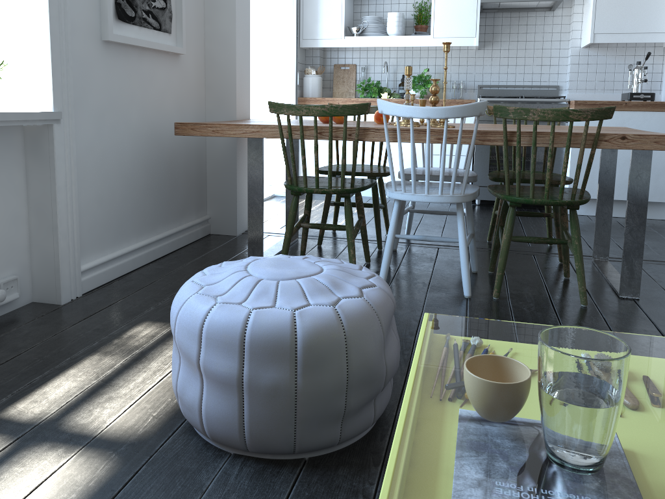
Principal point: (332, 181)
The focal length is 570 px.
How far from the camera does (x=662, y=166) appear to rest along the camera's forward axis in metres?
4.20

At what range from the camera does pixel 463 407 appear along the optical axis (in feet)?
29.8

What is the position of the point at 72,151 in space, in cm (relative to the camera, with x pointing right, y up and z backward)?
(-105, 12, -230)

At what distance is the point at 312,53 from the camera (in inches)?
214

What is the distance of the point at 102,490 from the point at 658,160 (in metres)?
4.23

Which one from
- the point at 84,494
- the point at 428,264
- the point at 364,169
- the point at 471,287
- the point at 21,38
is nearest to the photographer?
the point at 84,494

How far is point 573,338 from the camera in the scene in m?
0.70

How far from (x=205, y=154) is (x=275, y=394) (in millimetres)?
2441

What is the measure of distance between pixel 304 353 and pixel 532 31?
4.58 m

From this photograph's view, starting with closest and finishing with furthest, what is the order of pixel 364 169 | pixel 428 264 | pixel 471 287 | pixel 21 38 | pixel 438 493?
1. pixel 21 38
2. pixel 471 287
3. pixel 428 264
4. pixel 364 169
5. pixel 438 493

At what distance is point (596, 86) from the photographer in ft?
16.0

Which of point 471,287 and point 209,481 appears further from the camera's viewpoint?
point 471,287

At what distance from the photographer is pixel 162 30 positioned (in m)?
2.96

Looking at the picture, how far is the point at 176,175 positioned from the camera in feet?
10.4

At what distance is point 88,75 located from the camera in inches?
95.2

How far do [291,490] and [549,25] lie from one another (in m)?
4.76

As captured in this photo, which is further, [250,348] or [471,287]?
[471,287]

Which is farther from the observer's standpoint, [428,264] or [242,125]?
[428,264]

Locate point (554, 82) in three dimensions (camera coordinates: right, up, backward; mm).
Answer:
(1976, 874, -5080)

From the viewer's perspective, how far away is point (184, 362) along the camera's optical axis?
1.37m

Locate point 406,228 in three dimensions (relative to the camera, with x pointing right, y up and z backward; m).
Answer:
(0.46, -0.30, -3.61)

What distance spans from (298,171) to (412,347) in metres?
1.66

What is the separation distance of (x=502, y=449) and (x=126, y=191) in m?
8.49
